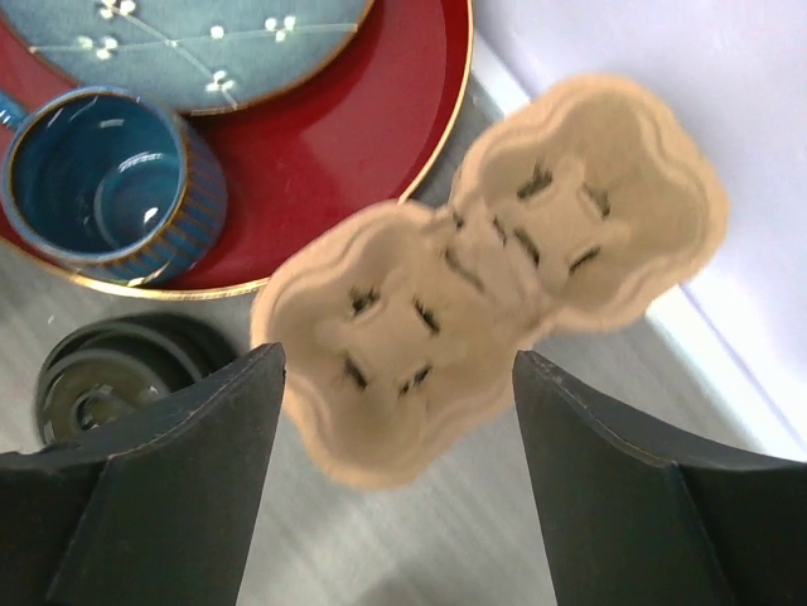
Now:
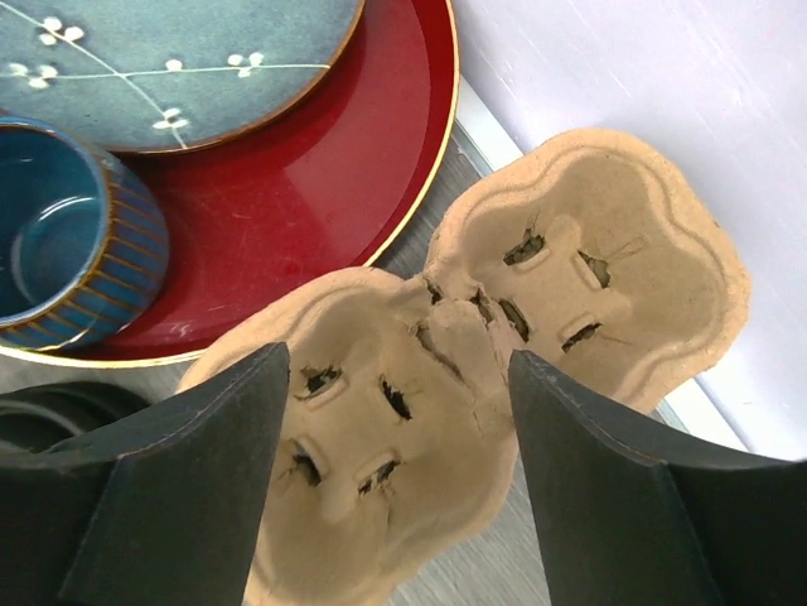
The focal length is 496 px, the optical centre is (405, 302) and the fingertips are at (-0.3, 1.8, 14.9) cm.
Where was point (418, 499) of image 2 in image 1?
[450, 390]
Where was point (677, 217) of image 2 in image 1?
[667, 151]
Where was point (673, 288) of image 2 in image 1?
[664, 213]
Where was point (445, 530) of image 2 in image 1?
[476, 410]
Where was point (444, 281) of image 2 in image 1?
[467, 211]
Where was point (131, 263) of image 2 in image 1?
[203, 206]
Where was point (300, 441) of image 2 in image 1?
[348, 352]
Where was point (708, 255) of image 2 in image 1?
[693, 183]
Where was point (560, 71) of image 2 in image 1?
[564, 21]
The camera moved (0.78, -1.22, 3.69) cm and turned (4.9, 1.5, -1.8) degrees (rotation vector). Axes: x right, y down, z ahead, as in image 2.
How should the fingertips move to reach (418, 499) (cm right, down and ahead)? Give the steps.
Match in image 1: (450, 390)
Lens distortion: small
Without the rotation = (450, 390) rotated by (-4.9, -1.5, 1.8) degrees = (434, 436)
Parallax in y = 436 - 499 = -63 px
Pixels from centre = 436 - 302 = 134 px
Depth = (focal length × move down - pixels from centre × move ahead) / parallax = (496 × (-1.22) - 134 × 3.69) / (-63) = (-605.12 - 494.46) / (-63) = -1099.58 / (-63) = 17.5 cm
Right of the camera = (x - centre x) × depth / focal length = (418 - 405) × 17.5 / 496 = 0.5 cm
Down from the camera = (y - centre y) × depth / focal length = (499 - 302) × 17.5 / 496 = 7.0 cm
Offset = (right, down, depth) - fingertips = (0.5, 7.0, 17.5) - (-0.3, 1.8, 14.9) = (0.8, 5.2, 2.6) cm
Is that point where the fingertips would close? no
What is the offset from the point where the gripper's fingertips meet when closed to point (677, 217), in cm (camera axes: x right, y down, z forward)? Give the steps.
Match in image 1: (667, 151)
Lens distortion: small
Without the rotation = (667, 151) rotated by (-4.9, -1.5, 1.8) degrees = (649, 206)
Parallax in x = 649 - 677 = -28 px
Pixels from centre = 649 - 405 = 244 px
Depth = (focal length × move right - pixels from centre × move ahead) / parallax = (496 × 0.78 - 244 × 3.69) / (-28) = (386.88 - 900.36) / (-28) = -513.48 / (-28) = 18.3 cm
Right of the camera ≈ 10.2 cm
Down from the camera ≈ -3.2 cm
Offset = (right, down, depth) - fingertips = (10.2, -3.2, 18.3) - (-0.3, 1.8, 14.9) = (10.5, -5.0, 3.4) cm
Is that point where the fingertips would close? no
